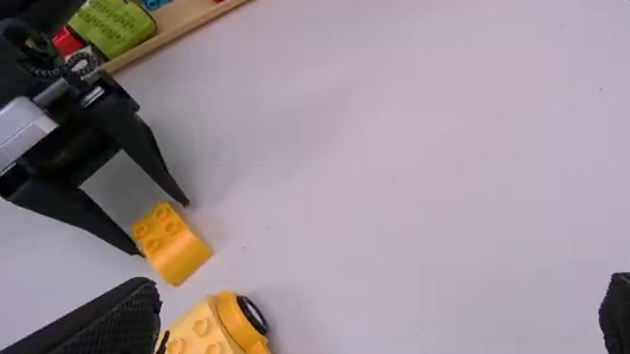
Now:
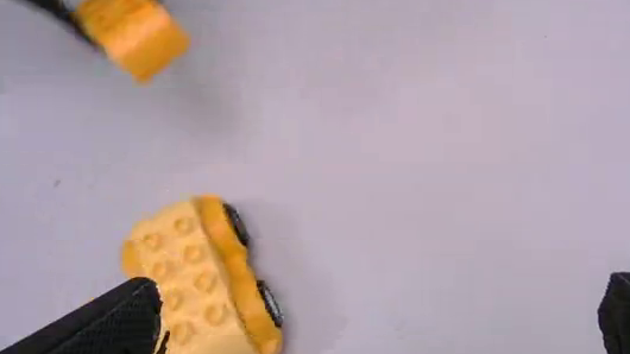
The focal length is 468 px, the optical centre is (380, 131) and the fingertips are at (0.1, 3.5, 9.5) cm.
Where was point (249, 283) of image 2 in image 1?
out of view
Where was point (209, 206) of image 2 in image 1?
[224, 301]
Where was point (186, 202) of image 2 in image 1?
[202, 303]
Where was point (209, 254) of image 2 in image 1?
[229, 349]
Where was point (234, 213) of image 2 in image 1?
[249, 303]
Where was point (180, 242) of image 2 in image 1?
[201, 343]
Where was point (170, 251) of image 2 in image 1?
[193, 353]
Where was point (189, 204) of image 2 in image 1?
[205, 304]
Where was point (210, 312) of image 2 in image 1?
out of view
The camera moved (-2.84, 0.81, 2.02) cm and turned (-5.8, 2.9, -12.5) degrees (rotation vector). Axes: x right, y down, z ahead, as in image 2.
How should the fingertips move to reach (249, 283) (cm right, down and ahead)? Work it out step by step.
In image 1: out of view, so can't triangulate
Depth by eye ≈ 22.8 cm
Right of the camera ≈ -6.5 cm
Down from the camera ≈ 7.5 cm
Offset = (right, down, depth) − fingertips = (-6.5, 7.5, 22.8) − (0.1, 3.5, 9.5) = (-6.6, 4.0, 13.3) cm
Is that point where the fingertips would close? no
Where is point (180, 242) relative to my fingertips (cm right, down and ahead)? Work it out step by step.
In image 1: (201, 343)
Lens distortion: small
With the camera's turn undone = (201, 343) rotated by (5.8, -2.9, 12.5) degrees = (144, 248)
Disparity in x = 144 − 180 = -36 px
Pixels from centre = 144 − 380 = -236 px
Depth = (focal length × move right − pixels from centre × move ahead) ÷ disparity = (468 × (-2.84) − (-236) × 2.02) ÷ (-36) = (-1329.12 − (-476.72)) ÷ (-36) = -852.4 ÷ (-36) = 23.7 cm
Right of the camera = (x − centre x) × depth ÷ focal length = (180 − 380) × 23.7 ÷ 468 = -10.1 cm
Down from the camera = (y − centre y) × depth ÷ focal length = (242 − 131) × 23.7 ÷ 468 = 5.6 cm
Offset = (right, down, depth) − fingertips = (-10.1, 5.6, 23.7) − (0.1, 3.5, 9.5) = (-10.2, 2.1, 14.2) cm
Is that point where the fingertips would close? no
